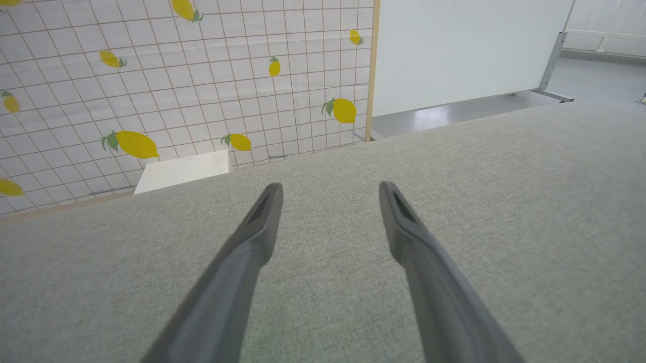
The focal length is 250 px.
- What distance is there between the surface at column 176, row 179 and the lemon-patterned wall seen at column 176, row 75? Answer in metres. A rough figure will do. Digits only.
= 0.25
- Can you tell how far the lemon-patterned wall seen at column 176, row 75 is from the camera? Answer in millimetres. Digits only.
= 576
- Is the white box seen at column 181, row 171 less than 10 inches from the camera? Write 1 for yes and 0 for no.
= 0
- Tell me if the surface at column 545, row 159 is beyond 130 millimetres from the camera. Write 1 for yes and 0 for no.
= 1
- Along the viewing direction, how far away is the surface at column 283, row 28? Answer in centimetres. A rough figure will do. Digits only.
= 60
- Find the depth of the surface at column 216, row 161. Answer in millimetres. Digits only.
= 664
